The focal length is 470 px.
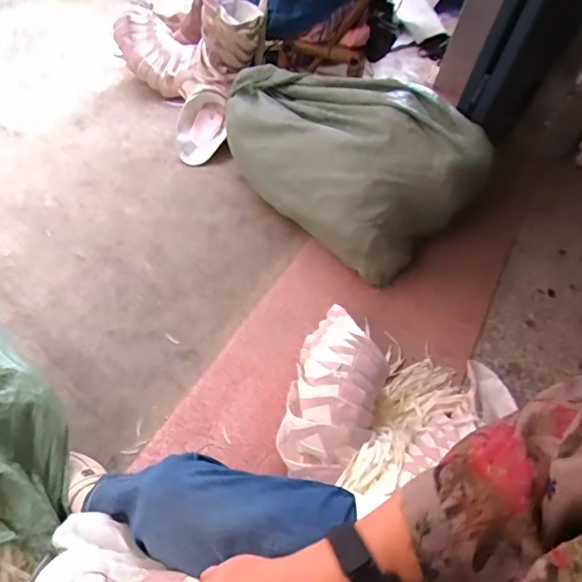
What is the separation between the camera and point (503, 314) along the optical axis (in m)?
1.240

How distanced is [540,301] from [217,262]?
2.919 ft

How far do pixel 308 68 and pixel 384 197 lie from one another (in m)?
0.899

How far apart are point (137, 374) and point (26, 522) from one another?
0.358 m

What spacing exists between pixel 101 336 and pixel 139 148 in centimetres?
72.7

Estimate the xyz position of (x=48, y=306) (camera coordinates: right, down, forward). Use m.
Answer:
(-0.573, 0.037, 1.101)

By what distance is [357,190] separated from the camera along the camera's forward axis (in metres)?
1.123

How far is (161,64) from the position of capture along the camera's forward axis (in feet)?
5.491

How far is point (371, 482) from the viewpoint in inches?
30.19

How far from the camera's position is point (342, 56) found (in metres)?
1.647

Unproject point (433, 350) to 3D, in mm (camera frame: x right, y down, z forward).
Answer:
(344, 144, 1125)

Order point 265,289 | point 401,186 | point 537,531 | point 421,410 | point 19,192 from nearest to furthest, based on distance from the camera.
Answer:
point 537,531
point 421,410
point 401,186
point 265,289
point 19,192

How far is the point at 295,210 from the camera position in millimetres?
1239

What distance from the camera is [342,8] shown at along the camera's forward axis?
1.492m

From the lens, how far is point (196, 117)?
1.522 meters

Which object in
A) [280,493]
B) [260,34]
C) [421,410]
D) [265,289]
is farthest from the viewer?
[260,34]

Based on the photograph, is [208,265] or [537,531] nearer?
[537,531]

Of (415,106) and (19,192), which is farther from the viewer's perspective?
(19,192)

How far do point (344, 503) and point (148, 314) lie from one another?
787mm

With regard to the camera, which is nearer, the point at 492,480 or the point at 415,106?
the point at 492,480

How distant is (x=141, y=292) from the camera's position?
116.1cm

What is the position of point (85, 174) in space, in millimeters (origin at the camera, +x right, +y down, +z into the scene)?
(-636, -360, 1443)

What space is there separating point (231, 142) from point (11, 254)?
2.191 ft
